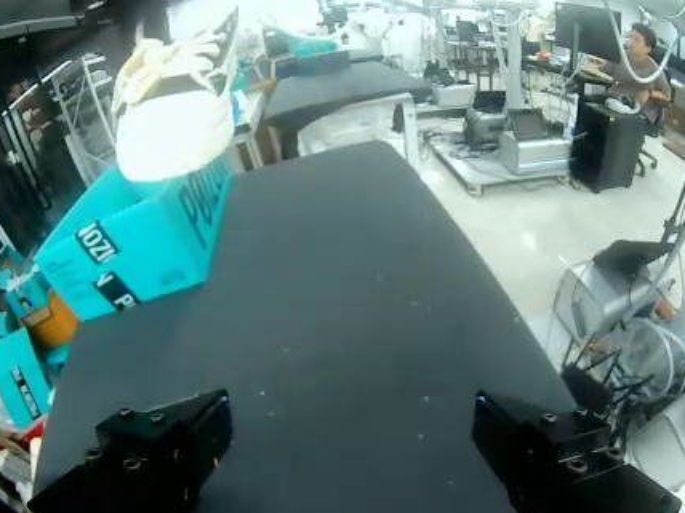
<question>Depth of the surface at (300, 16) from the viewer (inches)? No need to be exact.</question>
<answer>About 170 inches</answer>
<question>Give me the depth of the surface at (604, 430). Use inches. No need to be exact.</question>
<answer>About 2 inches</answer>
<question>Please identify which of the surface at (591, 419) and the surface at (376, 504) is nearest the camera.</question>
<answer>The surface at (591, 419)</answer>
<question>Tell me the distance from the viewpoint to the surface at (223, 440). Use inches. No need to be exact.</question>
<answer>About 4 inches</answer>
